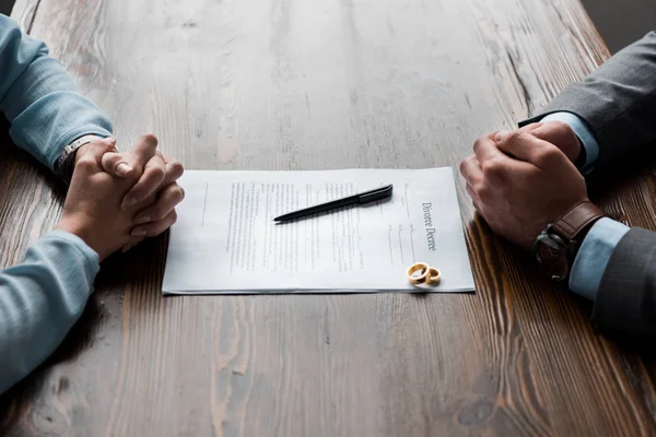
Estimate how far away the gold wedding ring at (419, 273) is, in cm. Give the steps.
Edge pixels: (418, 262), (418, 284)
Physical size across the line of sight ≈ 2.8 cm
Size in pixels = 284 - 262 = 22 px
Focal length ≈ 720 px
Distance from the camera = focal length × physical size / size in pixels = 720 × 2.8 / 22 = 91.6 cm
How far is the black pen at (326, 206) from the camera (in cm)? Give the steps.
Edge pixels: (275, 222), (392, 189)
Physical size across the line of sight ≈ 16.6 cm
Size in pixels = √((392 - 275)² + (222 - 189)²) = 122 px
Distance from the camera = focal length × physical size / size in pixels = 720 × 16.6 / 122 = 98.0 cm
